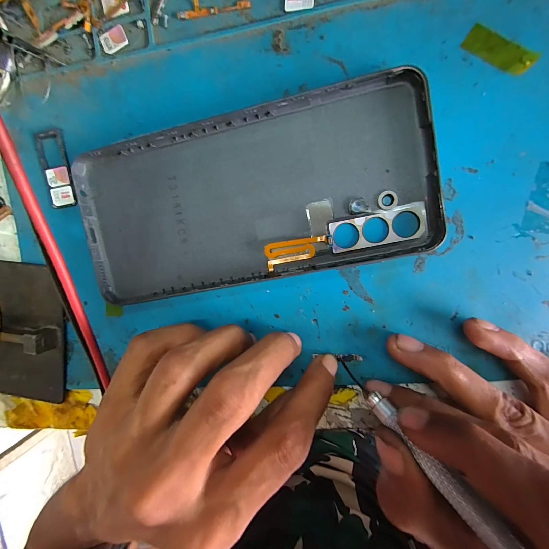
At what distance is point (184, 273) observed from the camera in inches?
5.12

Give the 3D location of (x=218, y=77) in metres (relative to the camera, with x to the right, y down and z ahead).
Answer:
(-0.026, -0.091, 0.119)

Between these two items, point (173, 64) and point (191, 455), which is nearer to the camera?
point (191, 455)

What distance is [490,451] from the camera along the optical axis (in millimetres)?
75

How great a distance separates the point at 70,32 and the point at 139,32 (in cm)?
3.5

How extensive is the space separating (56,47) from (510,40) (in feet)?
0.66

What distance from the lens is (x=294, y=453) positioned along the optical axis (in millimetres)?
92

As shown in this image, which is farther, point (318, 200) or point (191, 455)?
point (318, 200)

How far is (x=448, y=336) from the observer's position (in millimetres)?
117

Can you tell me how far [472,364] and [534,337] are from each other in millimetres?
27

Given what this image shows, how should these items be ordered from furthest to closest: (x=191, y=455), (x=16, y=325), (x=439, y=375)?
(x=16, y=325), (x=439, y=375), (x=191, y=455)

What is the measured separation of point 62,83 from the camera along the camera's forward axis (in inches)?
5.07

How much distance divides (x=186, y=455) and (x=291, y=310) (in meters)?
0.07

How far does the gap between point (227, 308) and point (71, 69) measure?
0.463ft

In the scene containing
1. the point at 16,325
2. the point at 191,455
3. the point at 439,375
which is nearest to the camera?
the point at 191,455

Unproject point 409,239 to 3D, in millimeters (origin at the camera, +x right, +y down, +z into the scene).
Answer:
(60, -16, 114)

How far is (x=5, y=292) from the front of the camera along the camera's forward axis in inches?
5.56

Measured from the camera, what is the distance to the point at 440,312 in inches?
4.61

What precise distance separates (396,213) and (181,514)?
0.14 meters

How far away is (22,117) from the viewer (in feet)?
0.44

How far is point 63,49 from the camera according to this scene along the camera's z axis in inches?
4.95

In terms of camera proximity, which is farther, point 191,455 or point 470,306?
point 470,306

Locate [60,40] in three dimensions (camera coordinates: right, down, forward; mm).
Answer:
(-104, -114, 125)
